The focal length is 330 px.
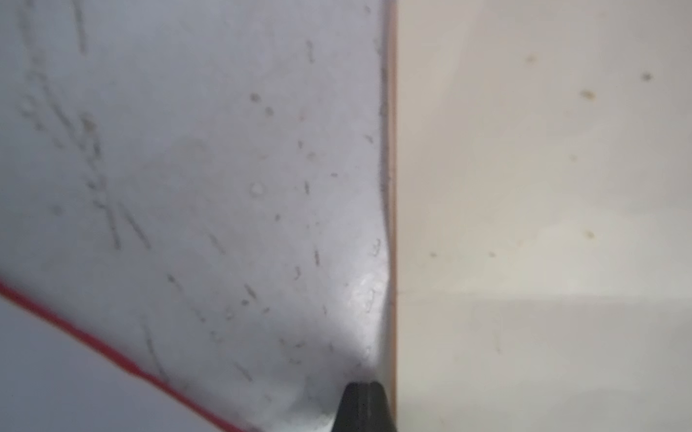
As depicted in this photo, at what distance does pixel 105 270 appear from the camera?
2.88 inches

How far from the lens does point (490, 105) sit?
0.250ft

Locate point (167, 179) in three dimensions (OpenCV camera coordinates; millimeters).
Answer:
(-37, -7, 72)

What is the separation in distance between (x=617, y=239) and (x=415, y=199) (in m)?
0.05

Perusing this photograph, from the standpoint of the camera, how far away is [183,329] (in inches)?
3.18

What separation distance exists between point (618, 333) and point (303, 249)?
0.287 ft

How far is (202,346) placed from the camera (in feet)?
0.27

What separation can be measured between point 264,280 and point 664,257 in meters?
0.10

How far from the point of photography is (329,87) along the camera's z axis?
0.07m

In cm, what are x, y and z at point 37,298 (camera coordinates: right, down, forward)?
(-6.3, 1.6, 7.2)

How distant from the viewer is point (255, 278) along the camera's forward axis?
82 mm

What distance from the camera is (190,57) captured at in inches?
2.63

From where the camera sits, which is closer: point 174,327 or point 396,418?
point 174,327

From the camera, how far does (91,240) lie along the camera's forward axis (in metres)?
0.07

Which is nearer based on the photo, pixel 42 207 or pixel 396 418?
pixel 42 207

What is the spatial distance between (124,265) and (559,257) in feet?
0.34

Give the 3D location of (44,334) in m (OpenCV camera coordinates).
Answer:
(-0.062, 0.023, 0.072)

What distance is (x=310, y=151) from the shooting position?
0.08 m

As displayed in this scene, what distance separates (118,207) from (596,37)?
113mm

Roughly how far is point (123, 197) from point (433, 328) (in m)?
0.08
